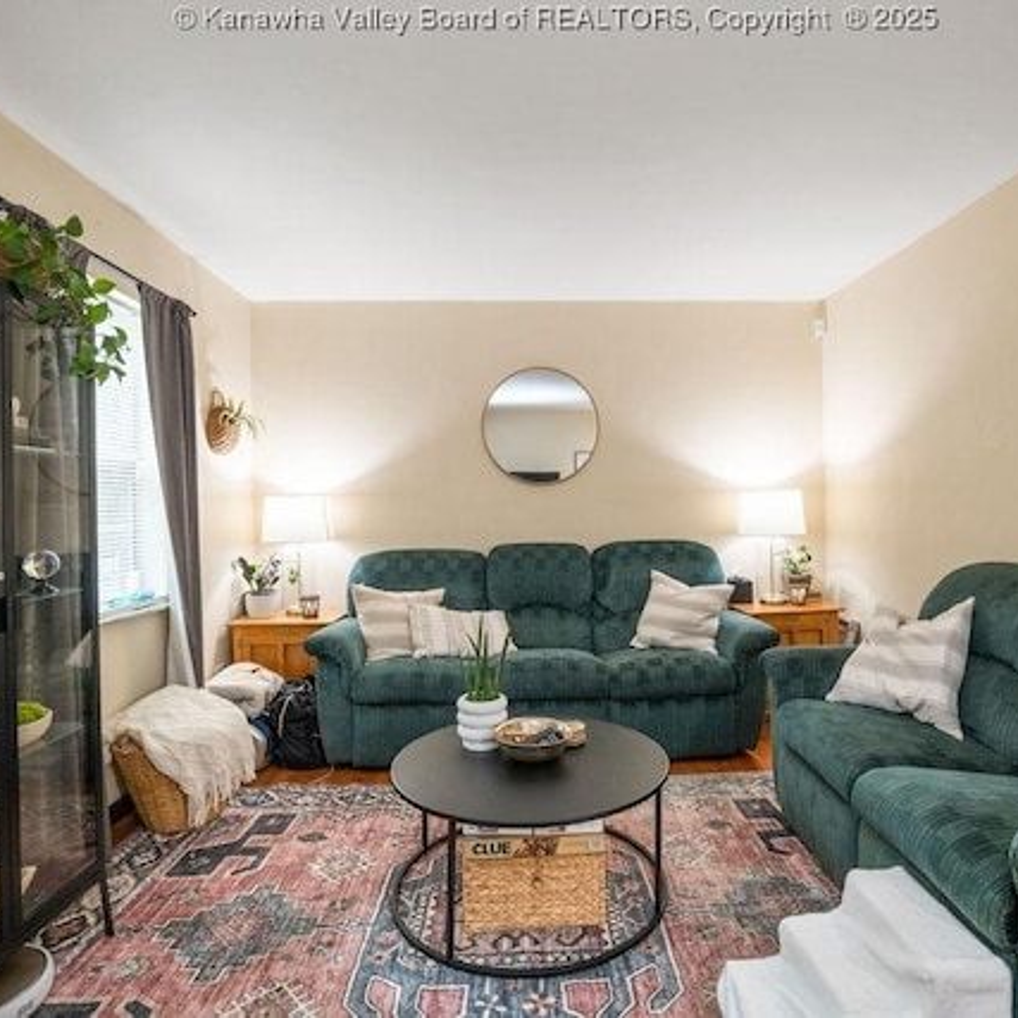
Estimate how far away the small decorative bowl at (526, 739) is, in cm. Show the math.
Endpoints: (494, 739), (566, 739)
Physical size ≈ 22.3 cm
Size in the image = 566 − 494 = 72 px
Focal length ≈ 690 px
Depth = focal length × physical size / size in the image = 690 × 22.3 / 72 = 213.7 cm
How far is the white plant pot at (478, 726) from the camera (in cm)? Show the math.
Endpoints: (481, 700), (481, 752)
Physical size ≈ 16.7 cm
Size in the image = 752 − 700 = 52 px
Depth = focal length × physical size / size in the image = 690 × 16.7 / 52 = 221.6 cm
